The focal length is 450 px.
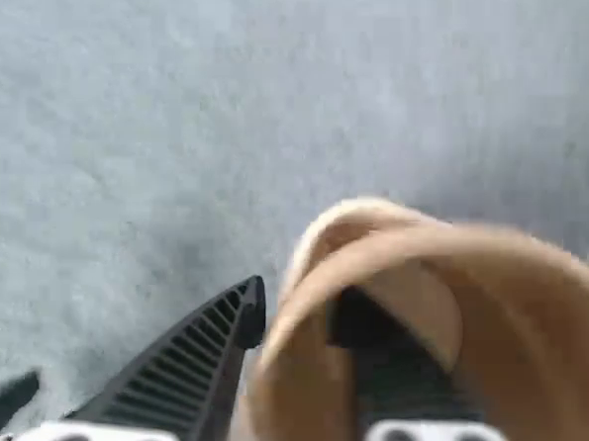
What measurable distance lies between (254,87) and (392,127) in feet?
0.322

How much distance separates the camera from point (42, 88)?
0.331 meters

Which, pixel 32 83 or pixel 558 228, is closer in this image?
pixel 558 228

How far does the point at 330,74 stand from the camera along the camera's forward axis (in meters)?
0.304

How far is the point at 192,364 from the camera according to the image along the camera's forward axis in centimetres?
9.5

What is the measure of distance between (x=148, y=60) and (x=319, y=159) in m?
0.144

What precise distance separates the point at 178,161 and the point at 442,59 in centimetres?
18.9

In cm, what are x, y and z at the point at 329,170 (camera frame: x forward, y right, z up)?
(29.1, 2.3, 3.3)

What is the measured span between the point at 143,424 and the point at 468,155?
25.2 centimetres

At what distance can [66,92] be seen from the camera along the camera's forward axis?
32.7 cm

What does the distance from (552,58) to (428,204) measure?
12.2 centimetres

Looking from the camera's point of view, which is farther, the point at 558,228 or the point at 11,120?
the point at 11,120

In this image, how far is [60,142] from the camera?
0.321 meters

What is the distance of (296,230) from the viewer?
286 millimetres

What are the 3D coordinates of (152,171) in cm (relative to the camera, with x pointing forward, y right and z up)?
(30.7, -9.6, 3.3)

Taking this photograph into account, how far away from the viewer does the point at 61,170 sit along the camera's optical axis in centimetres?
31.7

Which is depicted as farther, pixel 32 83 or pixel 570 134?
pixel 32 83

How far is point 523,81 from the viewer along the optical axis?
11.06 inches

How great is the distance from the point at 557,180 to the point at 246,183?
19.2 cm

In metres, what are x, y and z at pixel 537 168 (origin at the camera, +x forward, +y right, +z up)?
(0.270, 0.147, 0.032)

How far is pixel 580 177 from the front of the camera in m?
0.265
